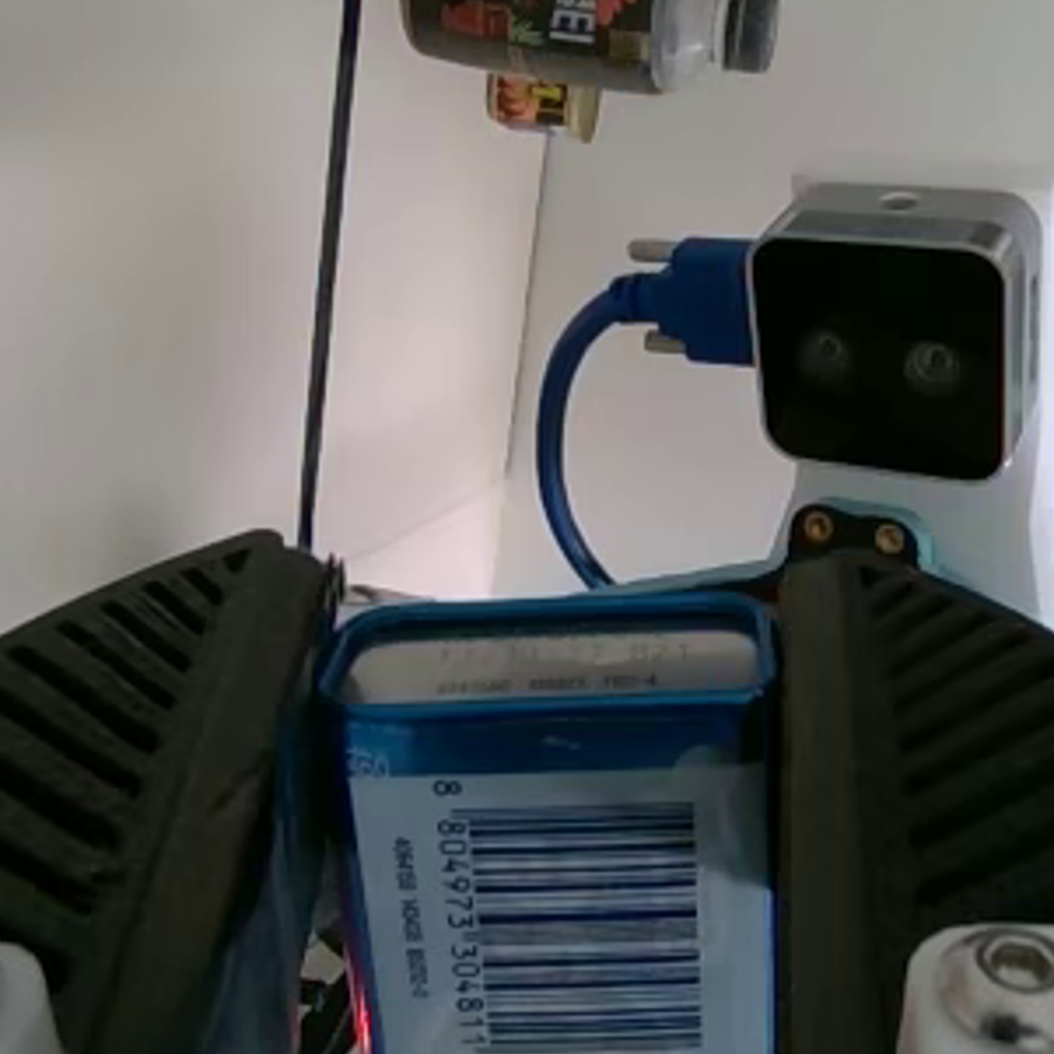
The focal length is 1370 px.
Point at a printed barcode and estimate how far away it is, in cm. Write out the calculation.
Location: (586, 891)
Edge pixels: (478, 932), (698, 925)
Span in the image = sqrt((698 - 478)^2 + (932 - 925)^2) = 220 px
Real span ≈ 1.8 cm
Depth = focal length * real span / span in the image = 1370 * 1.8 / 220 = 11.2 cm
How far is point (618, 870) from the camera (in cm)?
11.1
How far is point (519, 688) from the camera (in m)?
0.110
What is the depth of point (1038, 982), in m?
0.067
